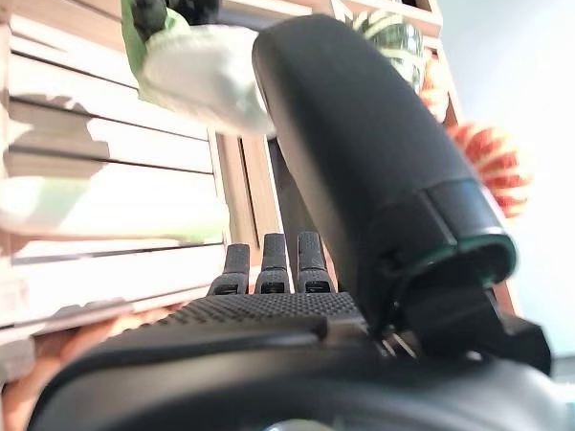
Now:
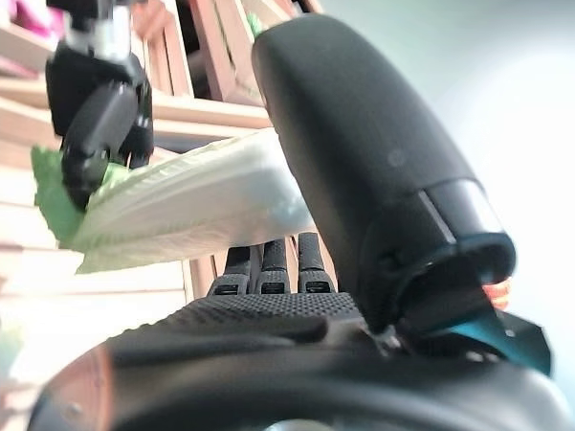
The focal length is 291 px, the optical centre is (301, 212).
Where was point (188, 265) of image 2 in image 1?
[216, 150]
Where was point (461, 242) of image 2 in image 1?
on the gripper
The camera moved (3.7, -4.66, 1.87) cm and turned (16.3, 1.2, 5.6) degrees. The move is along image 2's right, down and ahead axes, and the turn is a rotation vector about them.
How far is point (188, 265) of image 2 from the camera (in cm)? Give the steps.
Same point in image 1: (216, 150)
Lens distortion: small
With the camera's turn undone = (216, 150) rotated by (-16.3, -1.2, -5.6) degrees = (209, 242)
Parallax in y = 242 − 265 = -23 px
Pixels from centre = 242 − 212 = 30 px
Depth = (focal length × move down − pixels from centre × move ahead) ÷ parallax = (291 × (-4.66) − 30 × 1.87) ÷ (-23) = (-1356.06 − 56.1) ÷ (-23) = -1412.16 ÷ (-23) = 61.4 cm
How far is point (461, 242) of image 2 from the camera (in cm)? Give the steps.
Same point in image 1: it moves with the camera, so can't triangulate
Depth by eye ≈ 5.2 cm
